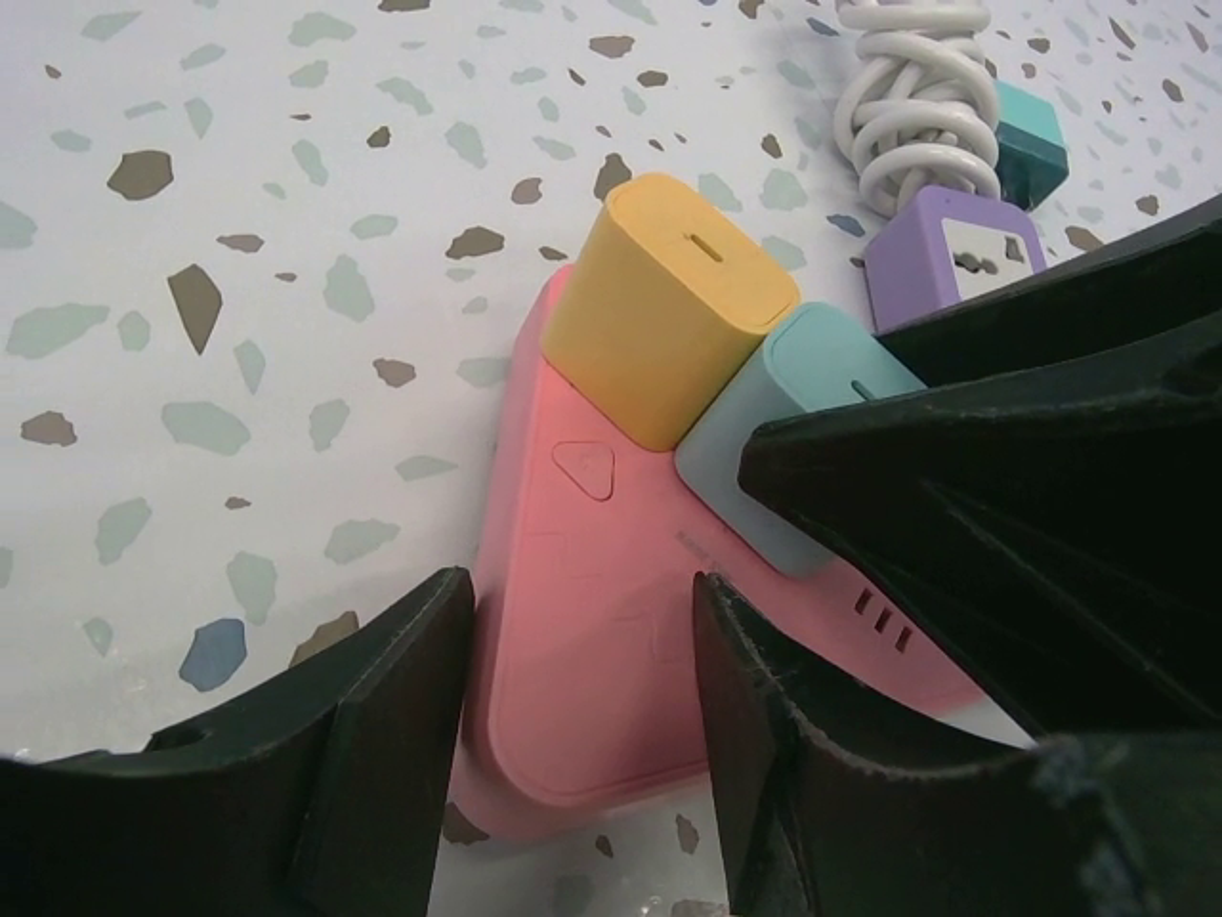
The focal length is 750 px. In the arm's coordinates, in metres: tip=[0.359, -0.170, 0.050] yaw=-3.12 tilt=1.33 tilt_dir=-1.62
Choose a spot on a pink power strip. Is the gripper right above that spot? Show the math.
Pink power strip: pixel (583, 705)
Going straight down, the gripper lands at: (582, 587)
Gap right in the image ≈ -0.002 m
Gap up in the image ≈ -0.024 m
Image right, in the arm's axes = (cos(yaw), sin(yaw)) = (cos(-3.12), sin(-3.12)) = (-1.000, -0.022)
Image up, in the arm's axes = (-sin(yaw), cos(yaw)) = (0.022, -1.000)
Move = gap right × image right + gap up × image up = -0.002 × (-1.000, -0.022) + (-0.024) × (0.022, -1.000) = (0.001, 0.024) m
Goal = tip + move = (0.359, -0.170) + (0.001, 0.024) = (0.360, -0.146) m
Distance to move = √(0.001² + 0.024²) = 0.024 m
Lined up (within 0.02 m)? 0.024 ≥ 0.02, so no
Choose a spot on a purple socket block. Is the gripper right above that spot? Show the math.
Purple socket block: pixel (913, 277)
Going straight down, the gripper lands at: (582, 587)
Gap right in the image ≈ 0.111 m
Gap up in the image ≈ 0.117 m
Image right, in the arm's axes = (cos(yaw), sin(yaw)) = (cos(-3.12), sin(-3.12)) = (-1.000, -0.022)
Image up, in the arm's axes = (-sin(yaw), cos(yaw)) = (0.022, -1.000)
Move = gap right × image right + gap up × image up = 0.111 × (-1.000, -0.022) + 0.117 × (0.022, -1.000) = (-0.108, -0.119) m
Goal = tip + move = (0.359, -0.170) + (-0.108, -0.119) = (0.251, -0.289) m
Distance to move = √((-0.108)² + (-0.119)²) = 0.161 m
Lined up (within 0.02 m)? 0.161 ≥ 0.02, so no
